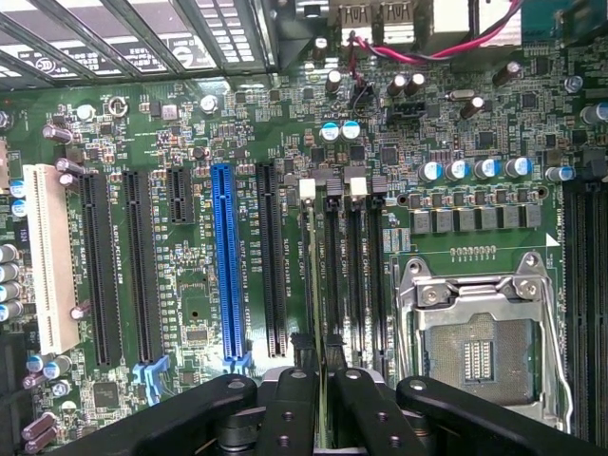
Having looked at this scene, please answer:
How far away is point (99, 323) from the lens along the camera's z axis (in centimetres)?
17.6

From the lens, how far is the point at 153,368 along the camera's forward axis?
16.9 cm

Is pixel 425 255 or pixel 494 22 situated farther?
pixel 425 255

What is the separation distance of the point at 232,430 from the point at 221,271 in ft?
0.282

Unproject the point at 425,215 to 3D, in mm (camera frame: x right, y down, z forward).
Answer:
(56, -8, 172)

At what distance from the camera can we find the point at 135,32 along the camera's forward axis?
13.2 cm

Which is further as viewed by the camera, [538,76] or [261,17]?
[538,76]

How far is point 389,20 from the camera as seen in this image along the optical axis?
156mm

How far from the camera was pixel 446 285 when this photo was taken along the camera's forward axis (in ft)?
0.575

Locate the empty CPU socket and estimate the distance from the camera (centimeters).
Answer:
(476, 351), 17.7 centimeters

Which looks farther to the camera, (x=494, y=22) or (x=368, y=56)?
(x=368, y=56)

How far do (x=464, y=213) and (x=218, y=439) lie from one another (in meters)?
0.137

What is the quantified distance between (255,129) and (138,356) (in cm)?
12.3

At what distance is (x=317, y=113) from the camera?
17.5 cm

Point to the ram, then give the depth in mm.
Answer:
(314, 285), 175 mm

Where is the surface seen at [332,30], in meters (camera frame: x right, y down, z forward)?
(0.013, -0.090, 0.165)

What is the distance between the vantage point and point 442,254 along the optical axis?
0.581ft

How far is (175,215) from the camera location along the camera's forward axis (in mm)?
170
